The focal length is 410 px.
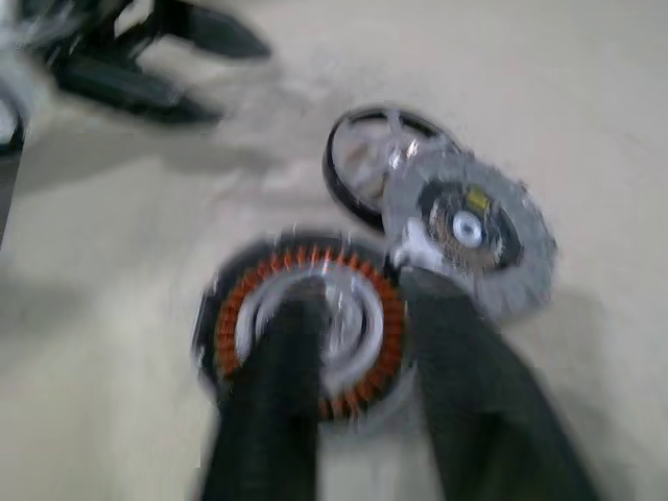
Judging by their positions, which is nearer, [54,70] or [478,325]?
[478,325]

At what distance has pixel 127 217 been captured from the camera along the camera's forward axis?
9.21 inches

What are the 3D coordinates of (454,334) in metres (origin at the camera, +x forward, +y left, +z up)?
(0.072, -0.022, -0.014)

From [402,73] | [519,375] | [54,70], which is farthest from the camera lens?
[402,73]

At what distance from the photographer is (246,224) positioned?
0.223m

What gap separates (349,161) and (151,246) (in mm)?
116

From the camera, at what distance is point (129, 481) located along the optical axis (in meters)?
0.149

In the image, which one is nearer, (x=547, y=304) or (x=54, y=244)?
(x=547, y=304)

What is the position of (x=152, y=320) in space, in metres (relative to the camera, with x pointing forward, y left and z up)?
(0.191, 0.081, -0.032)

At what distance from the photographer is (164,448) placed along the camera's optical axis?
0.155 m

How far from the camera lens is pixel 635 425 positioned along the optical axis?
0.489ft

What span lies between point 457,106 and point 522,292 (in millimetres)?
157

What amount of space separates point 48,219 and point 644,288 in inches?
12.29

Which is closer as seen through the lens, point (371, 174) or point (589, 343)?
point (589, 343)

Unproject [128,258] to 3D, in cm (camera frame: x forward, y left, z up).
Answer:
(21.5, 10.4, -0.3)

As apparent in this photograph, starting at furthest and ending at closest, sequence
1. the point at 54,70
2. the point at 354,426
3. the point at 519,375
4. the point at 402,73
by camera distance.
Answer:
the point at 402,73 > the point at 54,70 > the point at 354,426 > the point at 519,375

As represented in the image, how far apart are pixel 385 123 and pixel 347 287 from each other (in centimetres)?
12.4

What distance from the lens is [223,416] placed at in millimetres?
65

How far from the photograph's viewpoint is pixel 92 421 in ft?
0.538

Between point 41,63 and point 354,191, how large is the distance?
15.8cm

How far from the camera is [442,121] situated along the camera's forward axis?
272 millimetres

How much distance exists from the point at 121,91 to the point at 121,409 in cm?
14.2

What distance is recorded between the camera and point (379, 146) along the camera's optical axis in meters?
0.238
